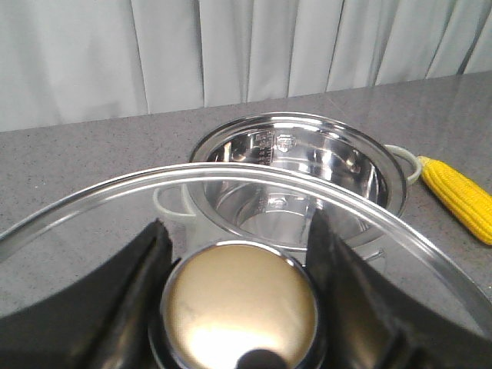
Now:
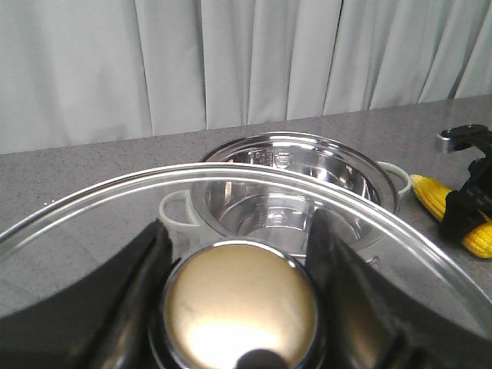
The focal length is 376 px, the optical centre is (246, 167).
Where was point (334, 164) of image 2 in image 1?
[340, 146]
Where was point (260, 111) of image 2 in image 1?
[261, 86]
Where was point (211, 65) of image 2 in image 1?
[209, 38]
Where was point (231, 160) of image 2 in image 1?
[229, 142]
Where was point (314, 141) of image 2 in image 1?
[319, 123]
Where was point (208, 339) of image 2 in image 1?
moved
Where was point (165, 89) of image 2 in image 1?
[160, 64]
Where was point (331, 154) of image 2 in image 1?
[337, 136]
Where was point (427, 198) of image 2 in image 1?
[434, 183]
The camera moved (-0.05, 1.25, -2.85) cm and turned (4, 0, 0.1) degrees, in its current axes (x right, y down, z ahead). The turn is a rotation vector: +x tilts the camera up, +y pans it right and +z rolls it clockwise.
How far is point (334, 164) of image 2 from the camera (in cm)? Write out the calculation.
Same point in image 1: (340, 146)
Lens distortion: small
Corrected for the turn = (340, 146) rotated by (-4, 0, -0.1) degrees = (340, 172)
Disparity in y = 172 - 164 = 8 px, too small to triangulate
Depth ~ 50.5 cm
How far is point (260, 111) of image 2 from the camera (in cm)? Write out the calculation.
Same point in image 1: (261, 86)
Lens distortion: small
Corrected for the turn = (261, 86) rotated by (-4, 0, -0.1) degrees = (261, 113)
Disparity in y = 113 - 111 = 2 px, too small to triangulate
Depth ~ 84.4 cm
